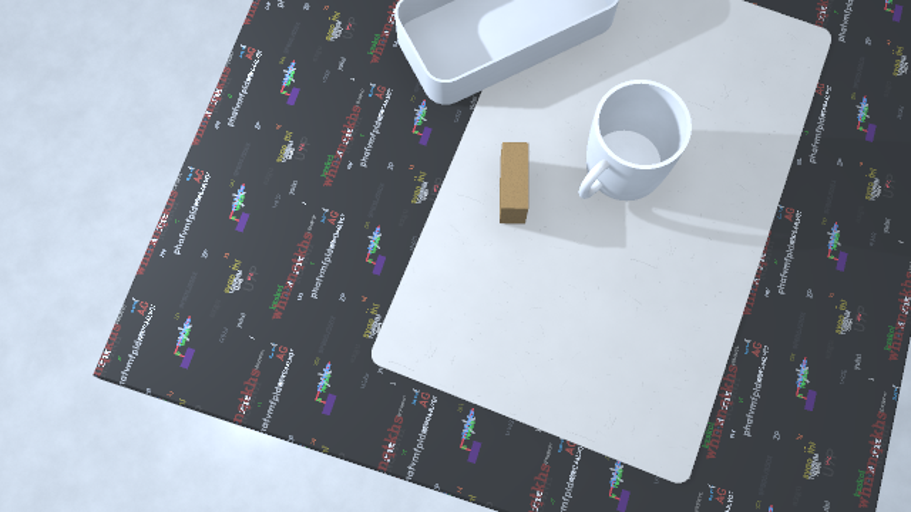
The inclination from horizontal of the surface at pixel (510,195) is 1°.
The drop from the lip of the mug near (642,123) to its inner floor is 10.3 cm.
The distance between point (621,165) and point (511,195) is 11.5 cm.
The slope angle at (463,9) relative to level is 0°.
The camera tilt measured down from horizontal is 74°.
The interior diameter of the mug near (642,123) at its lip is 8.6 cm.
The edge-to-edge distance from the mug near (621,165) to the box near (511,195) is 5.0 cm.
